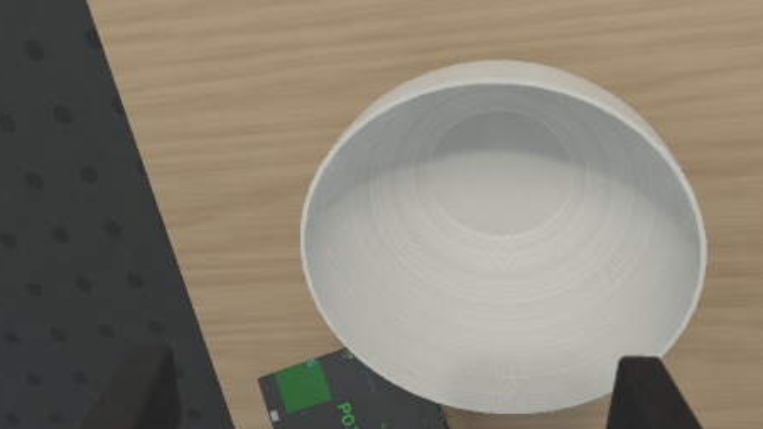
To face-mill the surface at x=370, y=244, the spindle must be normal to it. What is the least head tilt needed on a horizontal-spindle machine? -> ~34 deg
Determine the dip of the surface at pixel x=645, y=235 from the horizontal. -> ~59 deg
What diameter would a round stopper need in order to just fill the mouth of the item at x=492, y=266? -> ~6 in
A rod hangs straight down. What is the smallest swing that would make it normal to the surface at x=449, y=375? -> ~83 deg
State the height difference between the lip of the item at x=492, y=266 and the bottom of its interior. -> ~3 in
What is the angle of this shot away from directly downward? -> ~32 deg
